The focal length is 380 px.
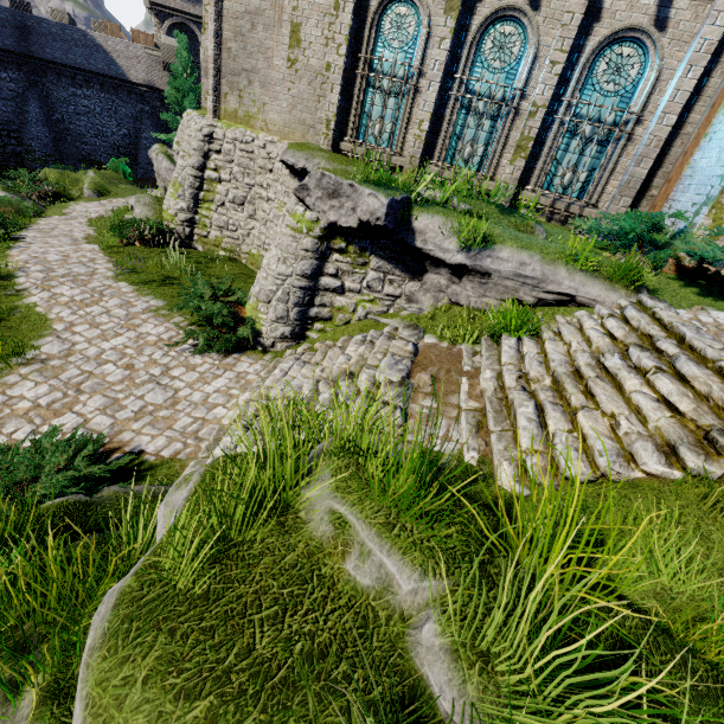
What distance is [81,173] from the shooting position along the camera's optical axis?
23180 millimetres

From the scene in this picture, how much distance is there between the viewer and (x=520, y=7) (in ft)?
31.5

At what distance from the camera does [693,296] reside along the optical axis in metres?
7.52

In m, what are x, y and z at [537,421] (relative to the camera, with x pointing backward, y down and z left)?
(-5.11, 0.80, -2.37)

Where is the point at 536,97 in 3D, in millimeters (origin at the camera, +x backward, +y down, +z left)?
(-9970, -7039, -4637)

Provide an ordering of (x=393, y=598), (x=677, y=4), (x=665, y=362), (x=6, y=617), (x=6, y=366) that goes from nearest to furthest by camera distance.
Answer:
(x=393, y=598), (x=6, y=617), (x=665, y=362), (x=6, y=366), (x=677, y=4)

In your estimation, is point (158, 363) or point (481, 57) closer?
point (158, 363)

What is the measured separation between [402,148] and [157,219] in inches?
367

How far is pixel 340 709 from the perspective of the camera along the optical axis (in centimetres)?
163

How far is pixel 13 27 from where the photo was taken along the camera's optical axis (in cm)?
2744

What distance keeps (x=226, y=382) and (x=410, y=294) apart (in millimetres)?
4706

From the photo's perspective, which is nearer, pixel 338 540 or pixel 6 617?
pixel 338 540

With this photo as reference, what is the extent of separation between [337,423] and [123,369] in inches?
271

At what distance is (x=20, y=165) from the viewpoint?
31.4 meters

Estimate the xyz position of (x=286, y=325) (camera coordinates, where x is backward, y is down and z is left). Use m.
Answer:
(-9.22, -0.90, 1.85)

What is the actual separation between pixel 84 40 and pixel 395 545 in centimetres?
4249

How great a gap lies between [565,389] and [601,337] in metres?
1.75

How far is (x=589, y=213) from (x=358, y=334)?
782 centimetres

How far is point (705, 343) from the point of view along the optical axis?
5.33 metres

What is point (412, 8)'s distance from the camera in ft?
34.5

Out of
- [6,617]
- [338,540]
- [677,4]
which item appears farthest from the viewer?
[677,4]

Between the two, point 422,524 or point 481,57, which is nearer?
point 422,524

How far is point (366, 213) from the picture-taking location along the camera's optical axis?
25.4 feet
